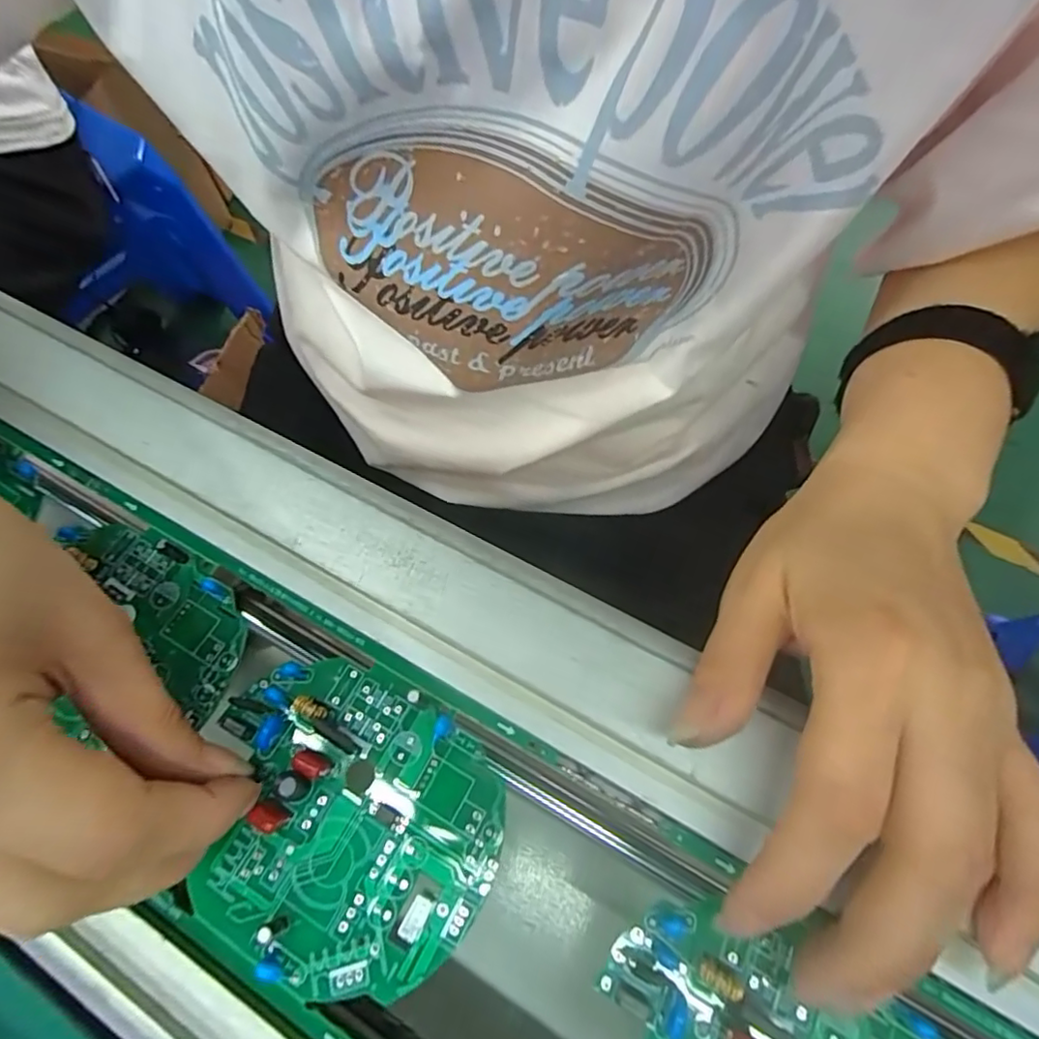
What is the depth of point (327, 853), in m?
0.173
